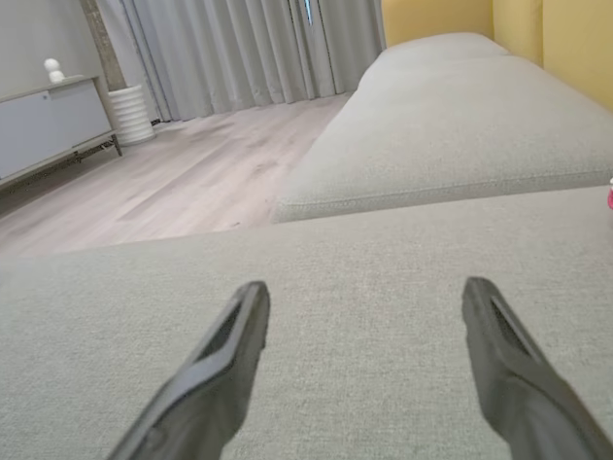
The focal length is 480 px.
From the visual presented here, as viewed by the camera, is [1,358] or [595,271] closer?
[595,271]

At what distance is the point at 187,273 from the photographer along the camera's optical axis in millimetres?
421

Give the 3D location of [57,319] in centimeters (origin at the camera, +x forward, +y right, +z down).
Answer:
(39.6, -19.6, 7.1)

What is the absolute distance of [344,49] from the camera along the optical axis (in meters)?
3.628

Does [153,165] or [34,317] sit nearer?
[34,317]

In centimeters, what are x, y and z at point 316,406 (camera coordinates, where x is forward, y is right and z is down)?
(24.1, 0.5, 9.0)

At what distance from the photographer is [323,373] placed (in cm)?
26.1

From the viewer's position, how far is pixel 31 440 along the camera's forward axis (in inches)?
10.83

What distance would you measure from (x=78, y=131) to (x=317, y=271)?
9.300ft

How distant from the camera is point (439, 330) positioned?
27.1 centimetres

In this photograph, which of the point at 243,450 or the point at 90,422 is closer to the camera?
the point at 243,450

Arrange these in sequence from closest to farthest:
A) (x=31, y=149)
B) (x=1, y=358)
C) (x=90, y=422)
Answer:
(x=90, y=422)
(x=1, y=358)
(x=31, y=149)

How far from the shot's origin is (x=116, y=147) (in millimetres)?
3191

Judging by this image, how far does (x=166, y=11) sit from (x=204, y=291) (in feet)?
12.956

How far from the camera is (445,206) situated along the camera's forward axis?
46.3 centimetres

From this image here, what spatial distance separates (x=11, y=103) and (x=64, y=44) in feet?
3.461

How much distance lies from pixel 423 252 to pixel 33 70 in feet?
10.844

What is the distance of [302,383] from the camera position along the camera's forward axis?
0.258m

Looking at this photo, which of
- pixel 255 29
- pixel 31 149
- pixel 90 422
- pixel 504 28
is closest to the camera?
pixel 90 422

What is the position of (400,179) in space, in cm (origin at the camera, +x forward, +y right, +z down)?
(65.3, 13.0, -6.9)

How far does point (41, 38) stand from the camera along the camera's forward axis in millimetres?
3123

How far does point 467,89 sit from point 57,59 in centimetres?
303.2

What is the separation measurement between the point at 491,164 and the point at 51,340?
20.87 inches
